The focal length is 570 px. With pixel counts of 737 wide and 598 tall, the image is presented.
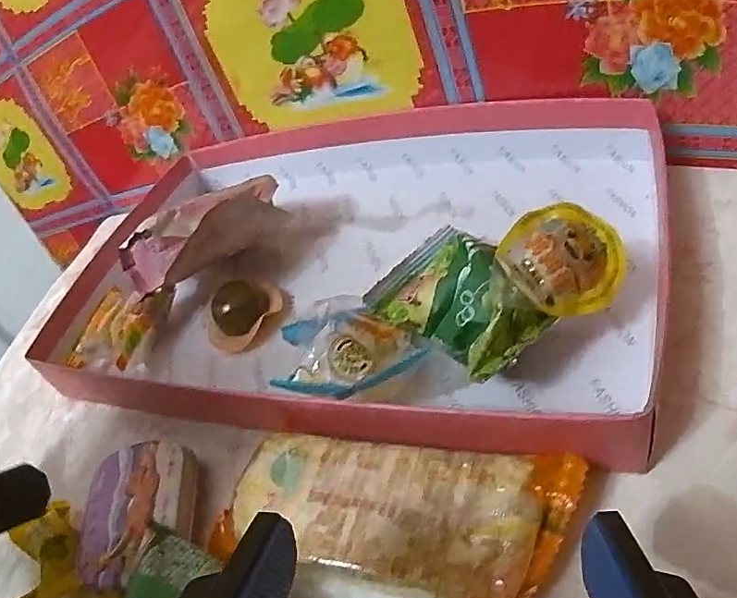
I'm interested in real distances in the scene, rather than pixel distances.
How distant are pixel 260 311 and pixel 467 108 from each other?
13.9 centimetres

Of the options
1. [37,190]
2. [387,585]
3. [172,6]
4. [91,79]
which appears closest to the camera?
[387,585]

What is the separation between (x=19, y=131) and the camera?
0.379 m

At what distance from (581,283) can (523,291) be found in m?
0.019

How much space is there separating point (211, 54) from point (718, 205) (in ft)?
0.889

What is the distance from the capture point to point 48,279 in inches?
22.45

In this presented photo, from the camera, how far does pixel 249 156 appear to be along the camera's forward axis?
338 mm

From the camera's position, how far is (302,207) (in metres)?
0.306

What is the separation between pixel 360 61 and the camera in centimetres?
27.2

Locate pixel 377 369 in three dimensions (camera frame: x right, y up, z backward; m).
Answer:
(0.003, -0.021, -0.172)

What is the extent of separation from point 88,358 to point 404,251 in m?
0.161

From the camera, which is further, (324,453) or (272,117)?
(272,117)

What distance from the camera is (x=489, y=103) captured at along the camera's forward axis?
0.261m

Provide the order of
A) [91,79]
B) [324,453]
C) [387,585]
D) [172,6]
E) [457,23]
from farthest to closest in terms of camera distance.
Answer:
1. [91,79]
2. [172,6]
3. [457,23]
4. [324,453]
5. [387,585]

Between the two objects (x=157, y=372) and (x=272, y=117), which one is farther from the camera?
(x=272, y=117)

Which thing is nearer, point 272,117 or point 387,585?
point 387,585

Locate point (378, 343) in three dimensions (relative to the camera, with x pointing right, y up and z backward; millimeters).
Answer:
(3, -14, -179)

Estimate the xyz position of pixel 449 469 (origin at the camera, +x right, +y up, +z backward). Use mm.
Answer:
(21, -45, -145)

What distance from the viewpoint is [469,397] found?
0.183 meters

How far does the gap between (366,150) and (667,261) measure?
0.187 metres

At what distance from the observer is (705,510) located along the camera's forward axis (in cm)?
12.8

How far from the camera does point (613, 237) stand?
171 millimetres

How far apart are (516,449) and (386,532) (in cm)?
4.2
